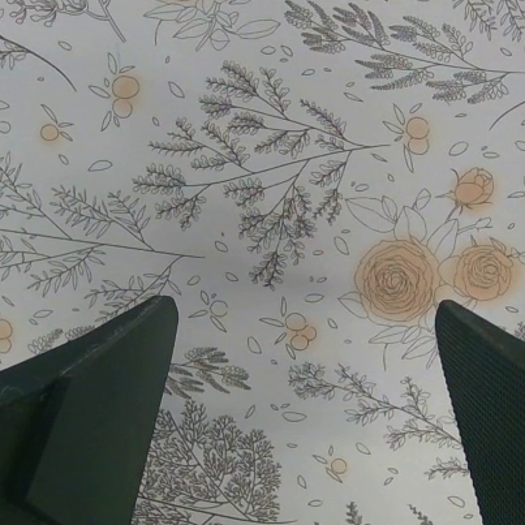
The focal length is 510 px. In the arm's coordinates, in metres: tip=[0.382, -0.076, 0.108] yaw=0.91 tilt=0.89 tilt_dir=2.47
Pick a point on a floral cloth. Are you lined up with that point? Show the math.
Floral cloth: pixel (314, 137)
Where the gripper would land if lowered vertically: (301, 290)
Gap right in the picture ~ 0.006 m
Gap up in the picture ~ 0.072 m
Picture right, in the arm's axes = (cos(yaw), sin(yaw)) = (cos(0.91), sin(0.91)) = (0.614, 0.790)
Picture up, in the arm's axes = (-sin(yaw), cos(yaw)) = (-0.790, 0.614)
Move = gap right * picture right + gap up * picture up = 0.006 * (0.614, 0.790) + 0.072 * (-0.790, 0.614) = (-0.053, 0.049) m
Goal = tip + move = (0.382, -0.076) + (-0.053, 0.049) = (0.329, -0.027) m
Length of the move = sqrt((-0.053)**2 + 0.049**2) = 0.072 m
Lined up (within 0.02 m)? 0.072 >= 0.02, so no
